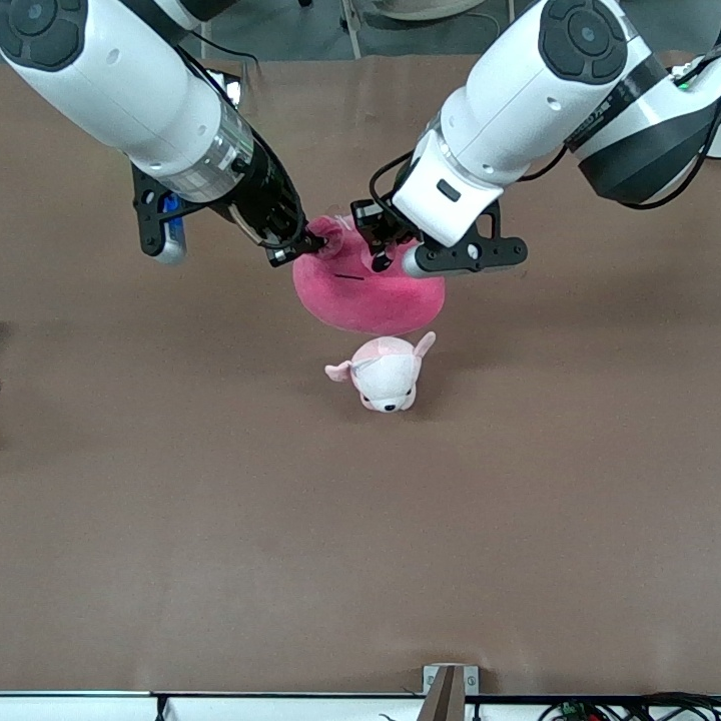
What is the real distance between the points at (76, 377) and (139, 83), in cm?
85.1
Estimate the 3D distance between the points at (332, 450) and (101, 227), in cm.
62.9
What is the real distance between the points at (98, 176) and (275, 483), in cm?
71.2
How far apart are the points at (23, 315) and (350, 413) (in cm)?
62.5
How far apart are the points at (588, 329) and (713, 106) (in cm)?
64.7
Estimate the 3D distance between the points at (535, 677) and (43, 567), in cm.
77.5
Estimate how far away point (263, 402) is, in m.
1.123
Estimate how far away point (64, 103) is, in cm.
42.9
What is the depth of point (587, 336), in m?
1.152
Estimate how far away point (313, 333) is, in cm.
116.2
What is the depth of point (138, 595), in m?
1.016
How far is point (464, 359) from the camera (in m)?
1.141
